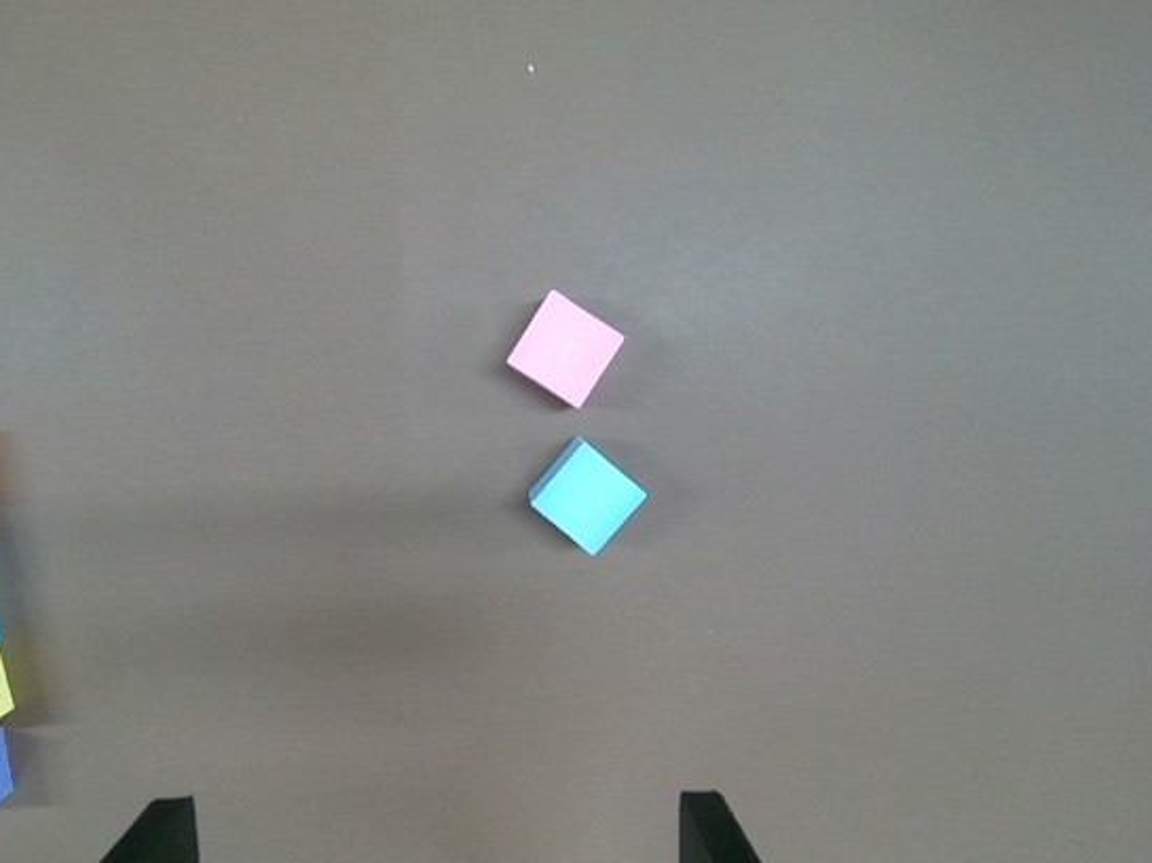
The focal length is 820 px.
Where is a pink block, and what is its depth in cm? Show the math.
Pixel: (565, 350)
Edge pixels: (541, 386), (588, 313)
Span in pixels = √((588 - 541)² + (386 - 313)²) = 87 px
Actual span ≈ 6.0 cm
Distance from the camera = focal length × actual span / span in pixels = 820 × 6.0 / 87 = 56.6 cm
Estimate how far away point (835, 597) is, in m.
0.652
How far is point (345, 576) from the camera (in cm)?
66.4
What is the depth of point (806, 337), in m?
0.619
